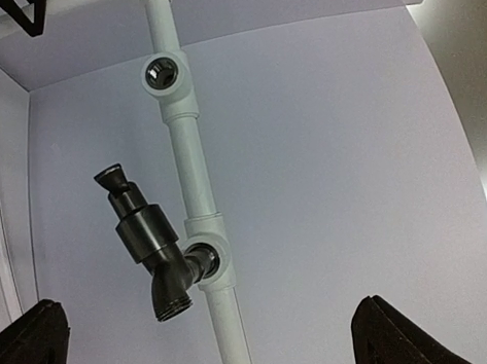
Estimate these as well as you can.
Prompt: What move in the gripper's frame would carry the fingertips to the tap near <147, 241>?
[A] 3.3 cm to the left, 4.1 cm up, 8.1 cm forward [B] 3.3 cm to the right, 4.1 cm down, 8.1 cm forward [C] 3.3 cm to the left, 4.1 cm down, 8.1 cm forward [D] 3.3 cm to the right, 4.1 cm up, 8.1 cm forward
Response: C

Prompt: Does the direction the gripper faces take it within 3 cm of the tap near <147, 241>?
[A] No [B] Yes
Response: A

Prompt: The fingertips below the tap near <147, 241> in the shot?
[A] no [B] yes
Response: B

